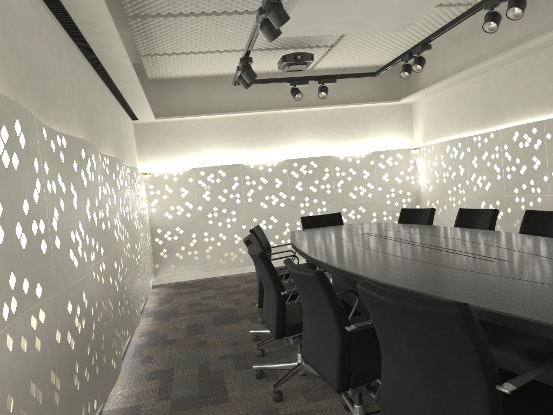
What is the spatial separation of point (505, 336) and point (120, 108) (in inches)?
161

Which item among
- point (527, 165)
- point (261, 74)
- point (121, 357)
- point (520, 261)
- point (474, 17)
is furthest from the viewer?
point (261, 74)

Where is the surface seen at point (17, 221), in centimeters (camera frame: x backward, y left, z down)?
(-145, 78, 4)

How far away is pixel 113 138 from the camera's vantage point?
407 cm

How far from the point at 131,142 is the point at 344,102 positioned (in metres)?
2.82

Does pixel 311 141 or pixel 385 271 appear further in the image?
pixel 311 141

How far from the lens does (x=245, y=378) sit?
2.73 m

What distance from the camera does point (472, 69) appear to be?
473 centimetres

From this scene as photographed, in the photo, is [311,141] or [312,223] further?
[311,141]

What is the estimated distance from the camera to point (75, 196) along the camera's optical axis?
2480 mm

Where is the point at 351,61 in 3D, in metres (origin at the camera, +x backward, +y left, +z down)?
(-5.81, -0.91, -1.77)

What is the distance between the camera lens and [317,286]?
67.8 inches

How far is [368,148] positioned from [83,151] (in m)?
4.65

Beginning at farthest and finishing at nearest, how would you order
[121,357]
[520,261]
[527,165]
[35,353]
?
[527,165] → [121,357] → [520,261] → [35,353]

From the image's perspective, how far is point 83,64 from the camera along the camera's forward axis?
3101 mm

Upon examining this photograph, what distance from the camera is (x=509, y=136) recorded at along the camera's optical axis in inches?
180

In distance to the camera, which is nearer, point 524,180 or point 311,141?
point 524,180

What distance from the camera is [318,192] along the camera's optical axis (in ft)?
20.5

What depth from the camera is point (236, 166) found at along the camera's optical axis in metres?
6.03

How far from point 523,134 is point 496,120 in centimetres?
53

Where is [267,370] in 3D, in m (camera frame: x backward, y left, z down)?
(-2.82, 0.06, 0.96)

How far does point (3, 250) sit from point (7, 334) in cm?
28

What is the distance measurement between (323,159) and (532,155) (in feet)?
8.40
